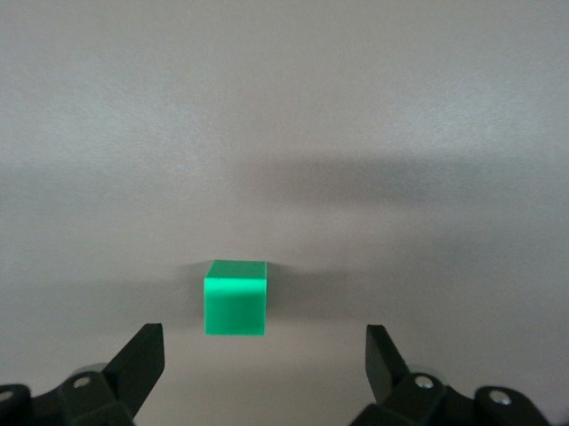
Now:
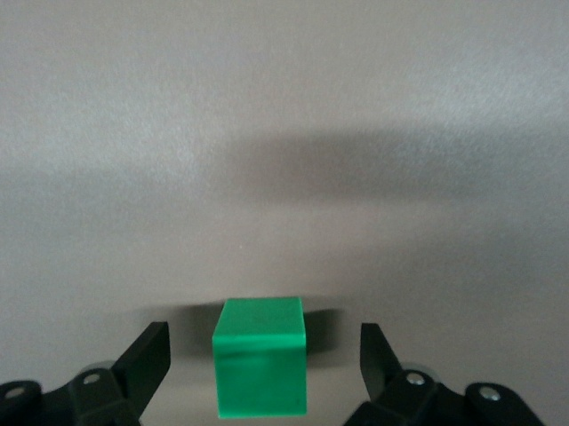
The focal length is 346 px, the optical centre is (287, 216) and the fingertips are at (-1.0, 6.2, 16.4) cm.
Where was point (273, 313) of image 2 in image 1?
[247, 268]
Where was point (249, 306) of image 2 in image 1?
[231, 264]
